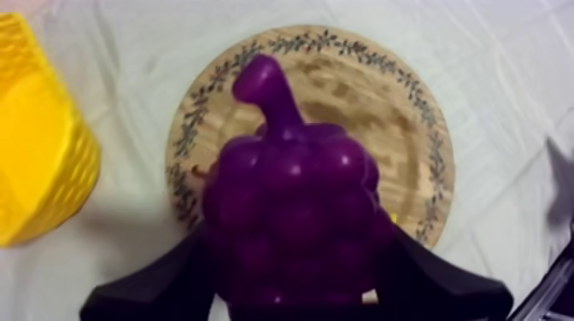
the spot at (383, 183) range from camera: 360 mm
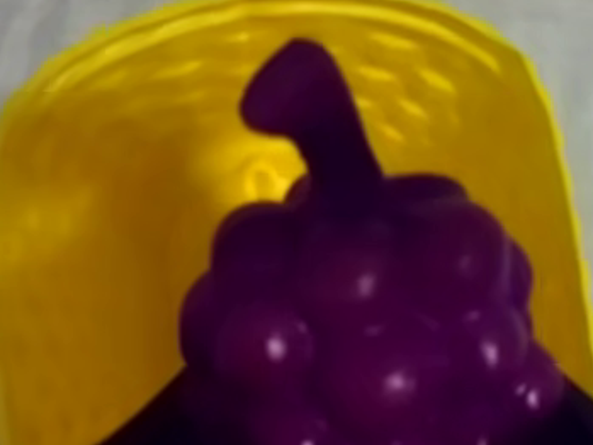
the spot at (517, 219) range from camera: 224 mm
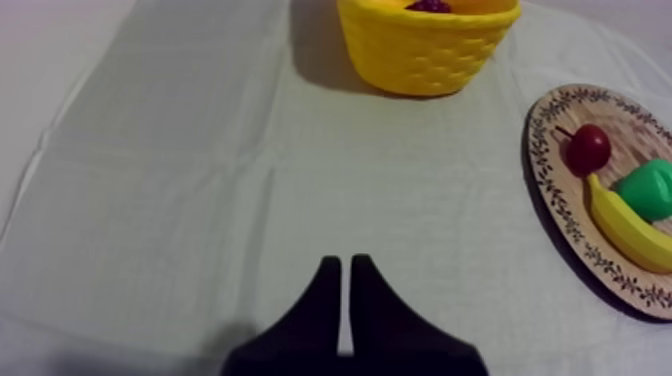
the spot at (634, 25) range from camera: 545 mm
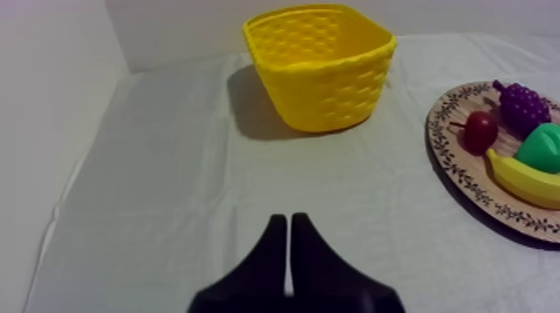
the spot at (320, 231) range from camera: 326 mm
